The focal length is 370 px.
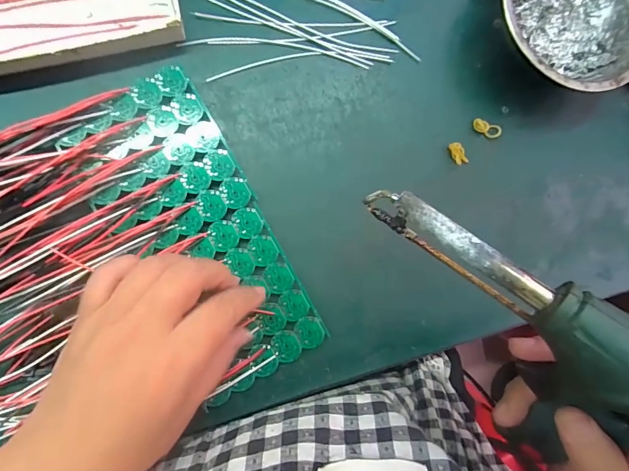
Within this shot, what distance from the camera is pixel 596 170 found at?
309mm

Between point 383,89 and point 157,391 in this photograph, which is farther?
point 383,89

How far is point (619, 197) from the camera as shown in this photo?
30.9cm

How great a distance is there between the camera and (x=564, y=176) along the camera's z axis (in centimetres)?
30.6

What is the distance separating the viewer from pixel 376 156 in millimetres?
280

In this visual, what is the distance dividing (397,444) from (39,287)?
0.767ft

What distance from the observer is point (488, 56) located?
0.974 feet

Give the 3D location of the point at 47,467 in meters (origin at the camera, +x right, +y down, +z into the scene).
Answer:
(-0.117, 0.102, 0.163)

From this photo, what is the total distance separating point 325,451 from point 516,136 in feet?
0.883

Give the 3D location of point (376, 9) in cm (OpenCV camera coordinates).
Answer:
(4.8, -17.4, 28.6)

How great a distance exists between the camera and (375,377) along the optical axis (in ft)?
1.035

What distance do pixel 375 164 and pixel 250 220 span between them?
4.03 inches

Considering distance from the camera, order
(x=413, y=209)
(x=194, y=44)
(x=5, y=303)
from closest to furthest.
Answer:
(x=413, y=209) → (x=5, y=303) → (x=194, y=44)

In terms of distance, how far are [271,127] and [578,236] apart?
262mm

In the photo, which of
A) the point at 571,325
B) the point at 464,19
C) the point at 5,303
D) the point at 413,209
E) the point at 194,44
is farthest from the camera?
the point at 464,19

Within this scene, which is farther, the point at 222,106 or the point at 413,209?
the point at 222,106

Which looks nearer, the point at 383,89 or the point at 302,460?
the point at 302,460

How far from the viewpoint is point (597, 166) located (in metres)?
0.310

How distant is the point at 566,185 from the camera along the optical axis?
306 mm

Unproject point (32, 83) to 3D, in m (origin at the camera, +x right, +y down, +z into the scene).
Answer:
(-0.191, -0.103, 0.252)

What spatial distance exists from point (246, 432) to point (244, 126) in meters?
0.200

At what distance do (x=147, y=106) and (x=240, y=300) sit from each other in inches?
5.91

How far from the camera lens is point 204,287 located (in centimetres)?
20.7
